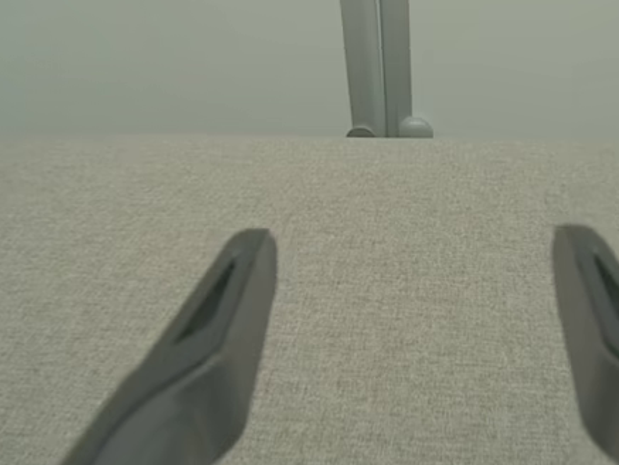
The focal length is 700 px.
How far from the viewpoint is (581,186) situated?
37.6 cm

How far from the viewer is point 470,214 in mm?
360

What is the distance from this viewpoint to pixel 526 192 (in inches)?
14.78

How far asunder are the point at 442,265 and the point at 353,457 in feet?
0.365

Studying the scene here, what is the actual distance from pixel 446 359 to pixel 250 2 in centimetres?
55.6

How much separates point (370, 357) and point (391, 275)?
52 mm

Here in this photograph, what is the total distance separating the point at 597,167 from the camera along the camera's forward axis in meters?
0.393

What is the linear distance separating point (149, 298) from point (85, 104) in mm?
583

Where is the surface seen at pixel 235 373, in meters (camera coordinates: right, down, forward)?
(-0.009, 0.017, 0.088)

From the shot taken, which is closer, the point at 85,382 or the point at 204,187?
the point at 85,382

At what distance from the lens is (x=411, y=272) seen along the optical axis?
320 millimetres

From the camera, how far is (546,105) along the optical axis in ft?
2.370

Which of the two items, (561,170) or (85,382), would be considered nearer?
(85,382)

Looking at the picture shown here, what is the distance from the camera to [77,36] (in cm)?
80.2

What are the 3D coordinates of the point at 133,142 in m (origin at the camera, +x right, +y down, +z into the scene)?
(-0.119, -0.062, 0.493)

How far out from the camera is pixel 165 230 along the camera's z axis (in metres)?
0.378

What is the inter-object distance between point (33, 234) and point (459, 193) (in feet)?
0.753

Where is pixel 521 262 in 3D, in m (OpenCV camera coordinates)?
(0.099, 0.014, 0.319)

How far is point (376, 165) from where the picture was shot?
0.422m
